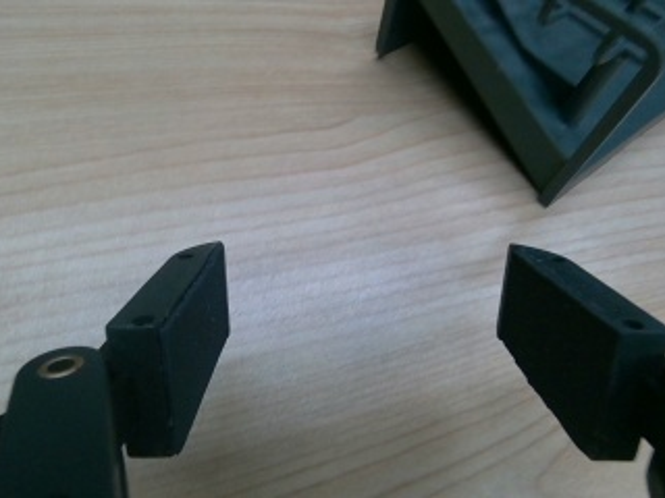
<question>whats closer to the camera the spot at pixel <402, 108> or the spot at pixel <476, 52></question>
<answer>spot at pixel <476, 52></answer>
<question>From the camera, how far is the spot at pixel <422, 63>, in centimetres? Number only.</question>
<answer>19.6</answer>
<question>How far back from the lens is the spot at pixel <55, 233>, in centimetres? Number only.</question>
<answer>13.4</answer>
